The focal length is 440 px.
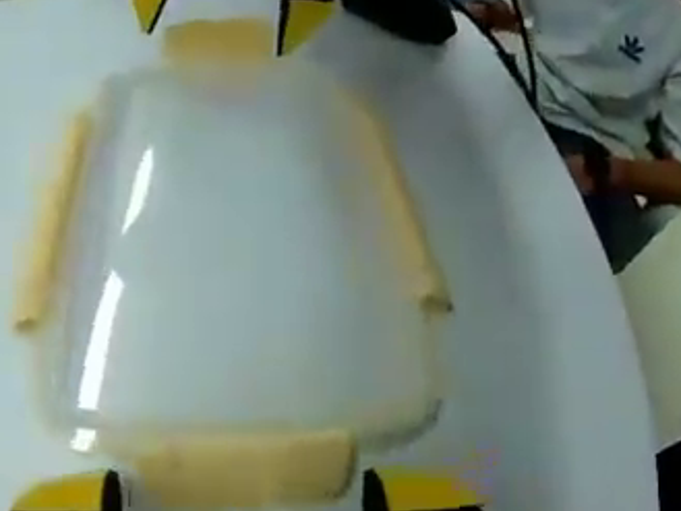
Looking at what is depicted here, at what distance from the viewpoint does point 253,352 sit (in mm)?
144

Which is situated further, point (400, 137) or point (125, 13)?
point (125, 13)

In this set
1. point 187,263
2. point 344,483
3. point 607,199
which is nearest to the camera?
point 344,483

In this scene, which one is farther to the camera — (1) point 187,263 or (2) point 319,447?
(1) point 187,263

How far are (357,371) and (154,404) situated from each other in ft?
0.229

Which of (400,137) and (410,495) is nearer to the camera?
(410,495)

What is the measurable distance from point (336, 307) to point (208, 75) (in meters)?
0.159

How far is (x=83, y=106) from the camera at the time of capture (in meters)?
0.200

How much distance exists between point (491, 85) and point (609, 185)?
41.3cm

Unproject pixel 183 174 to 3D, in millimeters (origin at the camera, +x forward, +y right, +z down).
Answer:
(183, -69, -37)

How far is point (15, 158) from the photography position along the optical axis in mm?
171

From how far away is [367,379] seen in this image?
0.148 metres

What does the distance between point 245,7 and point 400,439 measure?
0.311m

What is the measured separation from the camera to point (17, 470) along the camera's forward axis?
10.0 centimetres

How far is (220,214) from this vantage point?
0.175 metres

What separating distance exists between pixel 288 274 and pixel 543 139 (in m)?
0.207

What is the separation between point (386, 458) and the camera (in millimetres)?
134

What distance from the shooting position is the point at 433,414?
14.6 centimetres

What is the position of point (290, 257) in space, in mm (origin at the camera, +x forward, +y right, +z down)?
(170, -19, 1)

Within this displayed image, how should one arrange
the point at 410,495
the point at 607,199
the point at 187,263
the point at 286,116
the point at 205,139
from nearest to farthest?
1. the point at 410,495
2. the point at 187,263
3. the point at 205,139
4. the point at 286,116
5. the point at 607,199

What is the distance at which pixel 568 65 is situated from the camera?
681 millimetres

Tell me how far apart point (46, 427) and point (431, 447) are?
131 mm

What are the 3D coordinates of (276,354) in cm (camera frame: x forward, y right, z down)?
(14.6, -2.1, 3.4)
